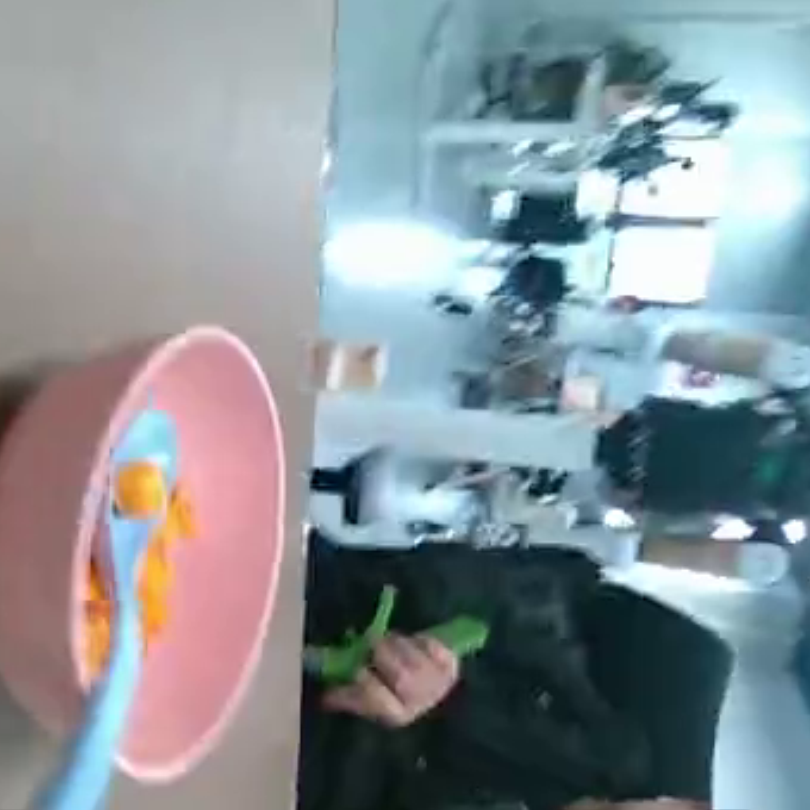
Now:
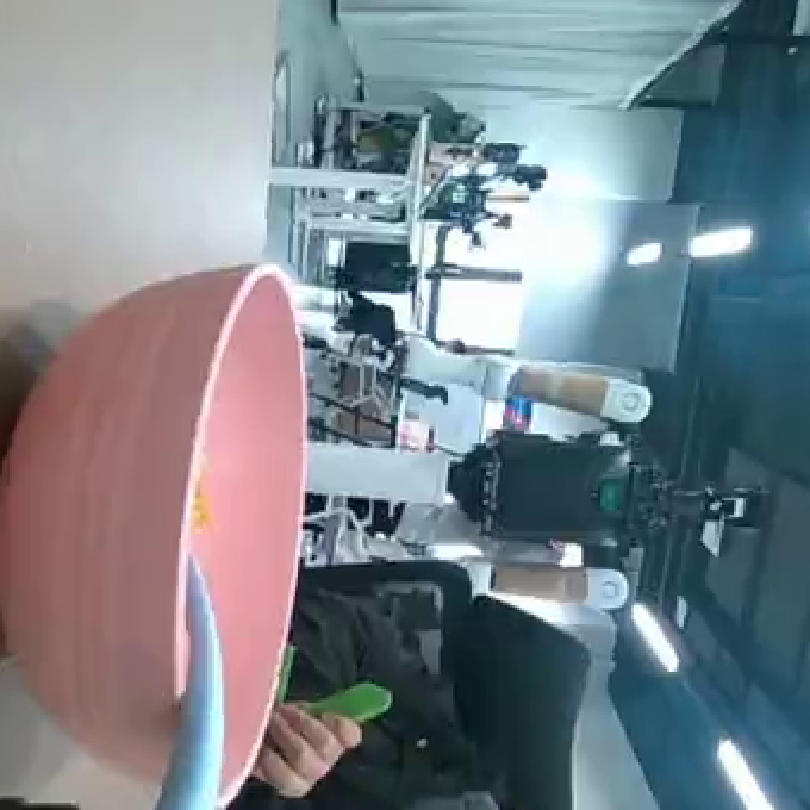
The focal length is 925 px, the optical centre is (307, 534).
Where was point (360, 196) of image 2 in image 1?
[532, 146]
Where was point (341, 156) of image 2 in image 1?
[513, 105]
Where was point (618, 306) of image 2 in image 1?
out of view
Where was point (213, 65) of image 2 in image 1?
[238, 109]
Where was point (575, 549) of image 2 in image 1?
[730, 521]
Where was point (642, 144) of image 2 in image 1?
out of view
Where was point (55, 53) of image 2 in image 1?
[34, 158]
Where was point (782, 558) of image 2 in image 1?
out of view
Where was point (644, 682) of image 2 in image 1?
out of view
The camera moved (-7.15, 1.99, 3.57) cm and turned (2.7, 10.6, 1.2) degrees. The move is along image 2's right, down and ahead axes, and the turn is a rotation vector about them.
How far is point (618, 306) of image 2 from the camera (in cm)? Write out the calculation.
Match in image 1: out of view, so can't triangulate
Estimated depth ≈ 791.2 cm
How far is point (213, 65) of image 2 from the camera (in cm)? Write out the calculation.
Match in image 1: (238, 109)
Lens distortion: small
With the camera's turn undone = (238, 109) rotated by (-2.7, -10.6, -1.2) degrees = (56, 151)
Disparity in x = 56 - 213 = -157 px
Pixels from centre = 56 - 307 = -251 px
Depth = (focal length * move right - pixels from centre * move ahead) / disparity = (925 * (-7.15) - (-251) * 3.57) / (-157) = (-6613.75 - (-896.07)) / (-157) = -5717.68 / (-157) = 36.4 cm
